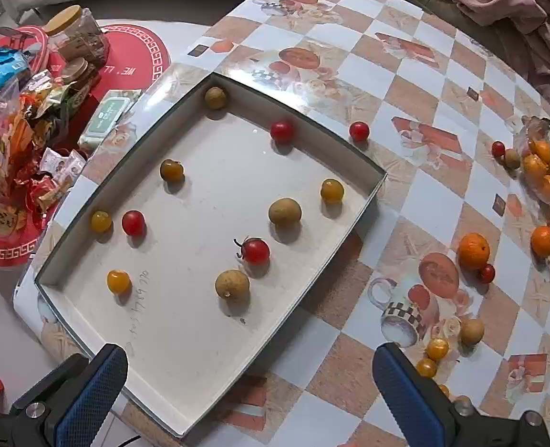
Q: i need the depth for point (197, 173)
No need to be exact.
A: The camera is 0.28 meters from point (197, 173).
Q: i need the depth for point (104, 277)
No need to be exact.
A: The camera is 0.25 meters from point (104, 277).
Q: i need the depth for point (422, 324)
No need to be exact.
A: The camera is 0.24 meters from point (422, 324).
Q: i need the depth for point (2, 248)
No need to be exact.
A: The camera is 0.46 meters from point (2, 248).
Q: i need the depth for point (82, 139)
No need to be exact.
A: The camera is 0.46 meters from point (82, 139).
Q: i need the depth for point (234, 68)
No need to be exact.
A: The camera is 0.33 meters from point (234, 68).
